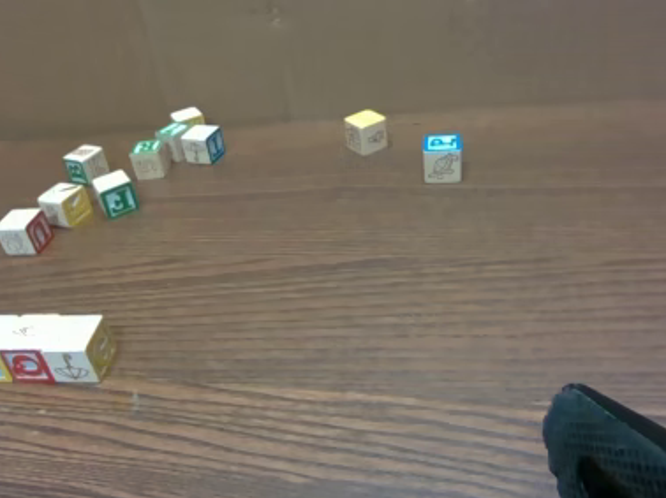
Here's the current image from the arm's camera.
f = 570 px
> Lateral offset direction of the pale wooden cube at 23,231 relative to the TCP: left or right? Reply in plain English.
The pale wooden cube at 23,231 lies to the gripper's left.
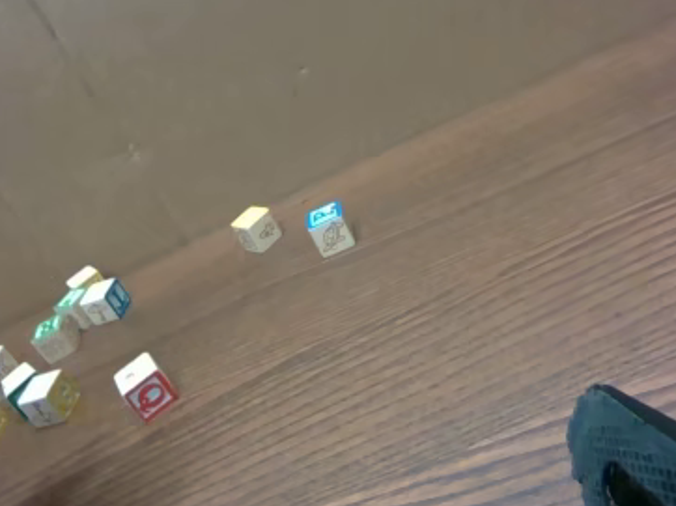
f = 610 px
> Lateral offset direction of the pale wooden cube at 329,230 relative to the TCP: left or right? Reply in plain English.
The pale wooden cube at 329,230 lies to the gripper's right.
